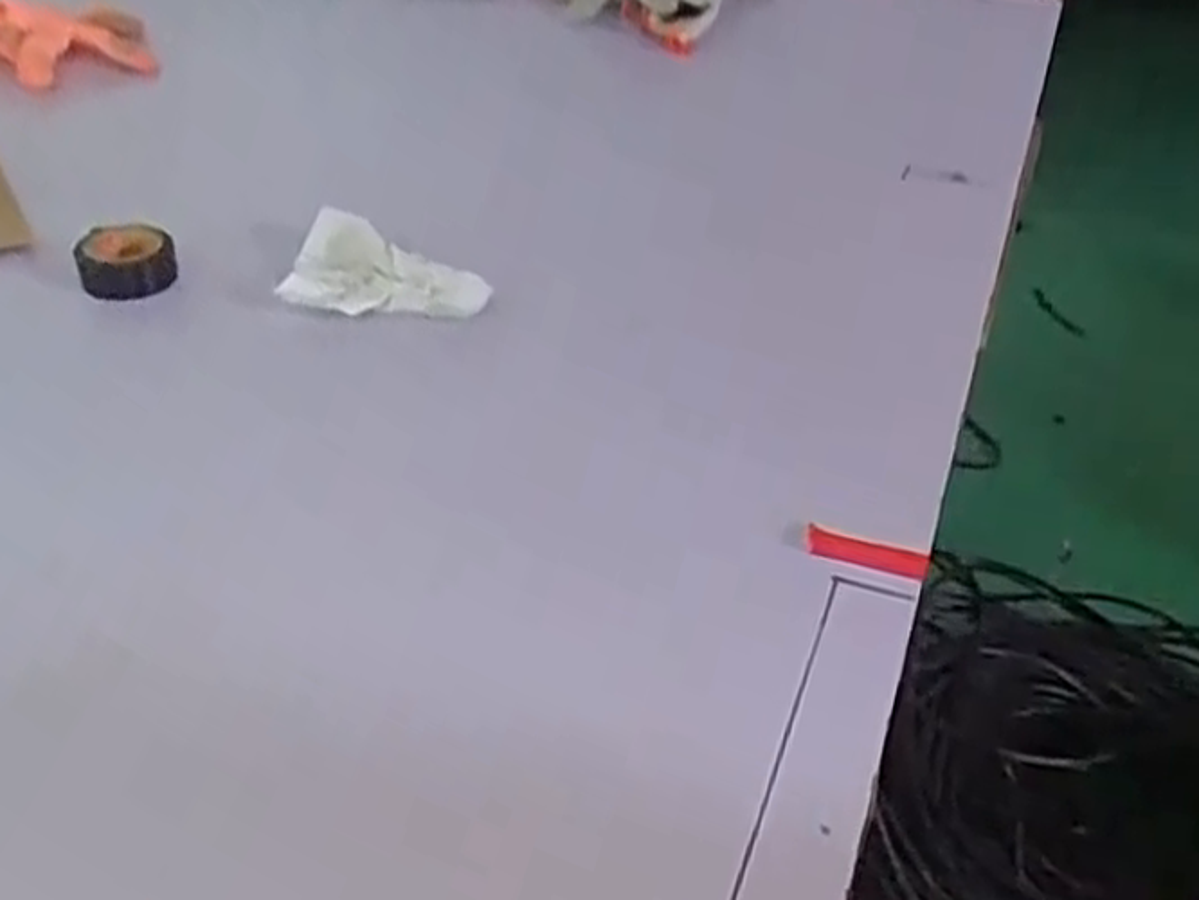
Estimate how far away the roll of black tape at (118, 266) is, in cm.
60.8
